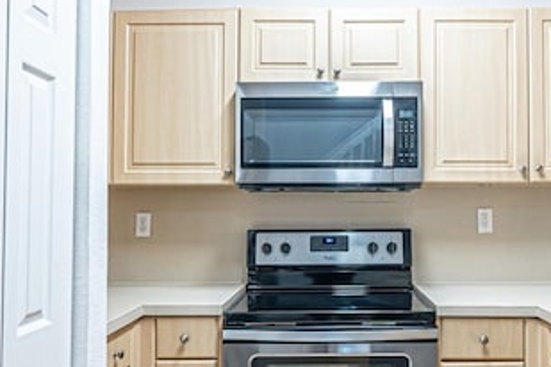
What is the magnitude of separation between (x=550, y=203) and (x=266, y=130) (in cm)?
129

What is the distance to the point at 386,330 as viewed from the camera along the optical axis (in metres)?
1.99

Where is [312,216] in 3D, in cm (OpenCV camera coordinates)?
(17, 15, 267)

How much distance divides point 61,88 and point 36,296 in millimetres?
460

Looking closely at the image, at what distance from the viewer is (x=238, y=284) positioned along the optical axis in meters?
2.69

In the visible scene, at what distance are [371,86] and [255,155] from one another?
510 mm

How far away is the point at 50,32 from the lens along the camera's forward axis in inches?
53.7

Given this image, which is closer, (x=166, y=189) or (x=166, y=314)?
(x=166, y=314)

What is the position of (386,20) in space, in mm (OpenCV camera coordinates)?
(440, -634, 2434)

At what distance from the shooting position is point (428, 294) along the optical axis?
2.31m

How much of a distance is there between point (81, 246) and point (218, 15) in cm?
133

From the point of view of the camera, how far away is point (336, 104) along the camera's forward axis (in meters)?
2.33

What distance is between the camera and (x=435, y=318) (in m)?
2.01

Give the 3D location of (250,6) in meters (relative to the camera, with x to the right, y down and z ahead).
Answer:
(-0.10, -0.76, 2.76)

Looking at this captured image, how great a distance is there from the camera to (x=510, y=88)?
237 centimetres

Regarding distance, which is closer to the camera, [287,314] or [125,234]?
[287,314]

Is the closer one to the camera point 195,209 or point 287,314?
point 287,314

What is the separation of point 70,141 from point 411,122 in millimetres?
1299

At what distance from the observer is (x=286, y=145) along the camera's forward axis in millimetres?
2345

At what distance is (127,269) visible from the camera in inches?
108

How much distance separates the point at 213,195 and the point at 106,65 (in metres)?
1.20
